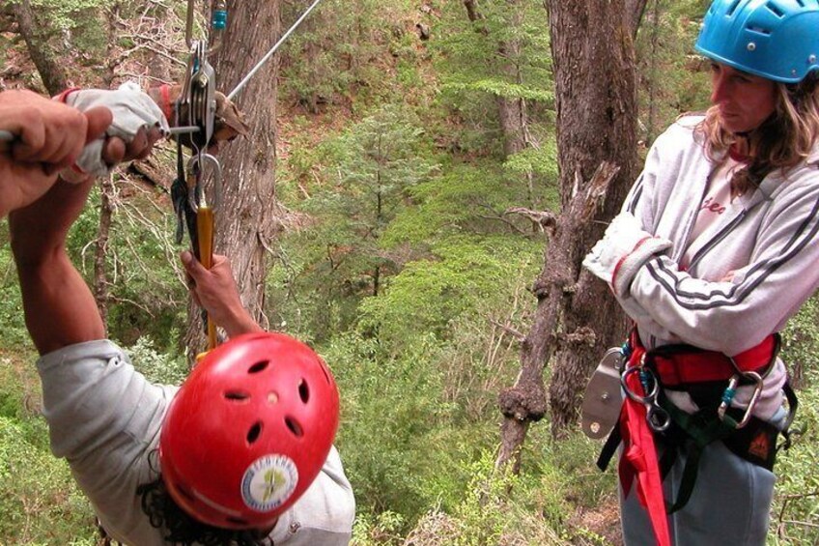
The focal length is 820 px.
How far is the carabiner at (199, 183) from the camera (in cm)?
214.8
